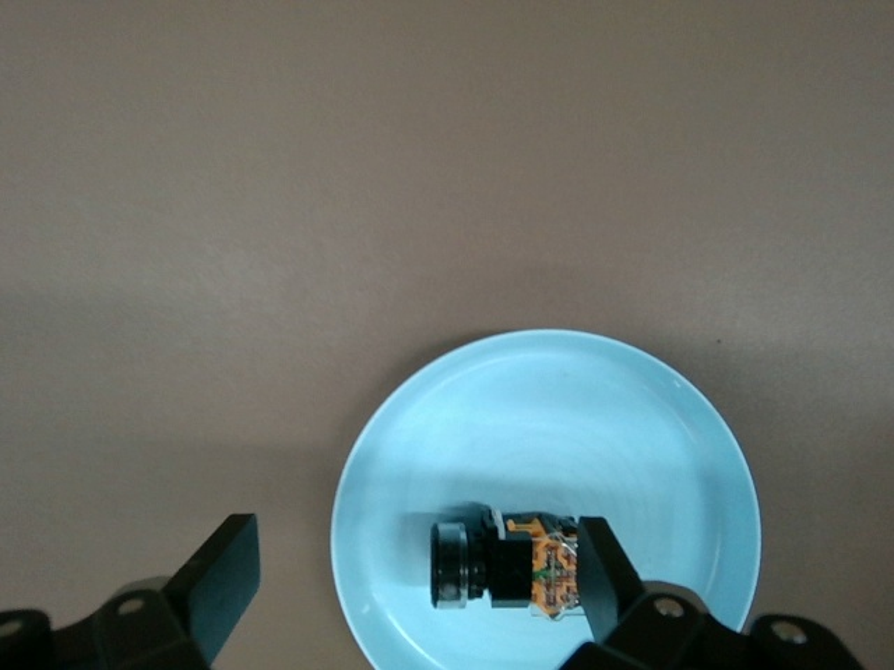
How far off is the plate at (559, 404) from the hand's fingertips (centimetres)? ~10.5 centimeters.
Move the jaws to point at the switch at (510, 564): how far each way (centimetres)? 3.5 centimeters right, then 3.5 centimeters down.
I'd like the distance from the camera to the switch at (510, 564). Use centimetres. ~22.3 centimeters.
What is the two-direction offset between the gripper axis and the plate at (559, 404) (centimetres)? 5.9 centimeters right, then 2.7 centimeters up.
